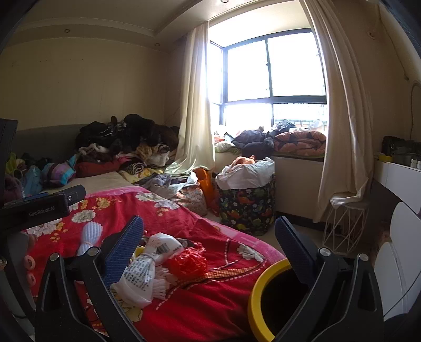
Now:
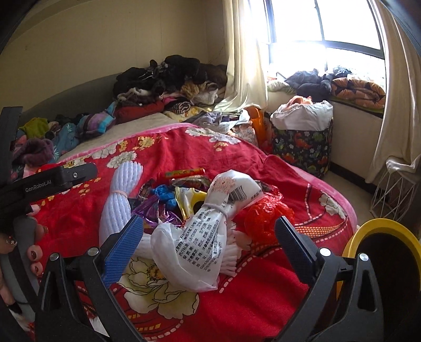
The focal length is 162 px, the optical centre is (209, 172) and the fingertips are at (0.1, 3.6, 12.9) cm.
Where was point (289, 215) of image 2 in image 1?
[200, 261]
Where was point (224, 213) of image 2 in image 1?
[153, 259]
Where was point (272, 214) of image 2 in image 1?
[185, 260]
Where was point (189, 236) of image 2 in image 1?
[131, 269]
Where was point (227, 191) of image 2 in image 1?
[155, 246]
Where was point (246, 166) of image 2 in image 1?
[179, 228]
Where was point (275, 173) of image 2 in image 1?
[200, 233]
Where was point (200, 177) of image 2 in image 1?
[143, 236]
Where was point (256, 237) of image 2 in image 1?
[178, 275]
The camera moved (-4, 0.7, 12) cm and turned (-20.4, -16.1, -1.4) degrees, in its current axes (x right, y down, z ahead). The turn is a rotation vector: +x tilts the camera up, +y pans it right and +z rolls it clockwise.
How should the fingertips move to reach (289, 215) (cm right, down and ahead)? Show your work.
Match in image 1: (200, 261)
Lens distortion: too large to triangulate
Estimated depth ~ 18.3 cm
Right of the camera ~ 10.2 cm
Down from the camera ~ 5.4 cm
From the fingertips = (right, down, depth) - fingertips = (10.2, 5.4, 18.3) - (0.1, 3.6, 12.9) = (10.1, 1.8, 5.4) cm
Would closing now pinch that exact spot? no
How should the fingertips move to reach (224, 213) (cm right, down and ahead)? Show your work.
Match in image 1: (153, 259)
Lens distortion: too large to triangulate
Estimated depth ~ 17.2 cm
Right of the camera = (x - centre x) * depth / focal length = (224 - 209) * 17.2 / 162 = 1.6 cm
Down from the camera = (y - centre y) * depth / focal length = (213 - 172) * 17.2 / 162 = 4.4 cm
From the fingertips = (right, down, depth) - fingertips = (1.6, 4.4, 17.2) - (0.1, 3.6, 12.9) = (1.5, 0.8, 4.3) cm
Would closing now pinch that exact spot? no
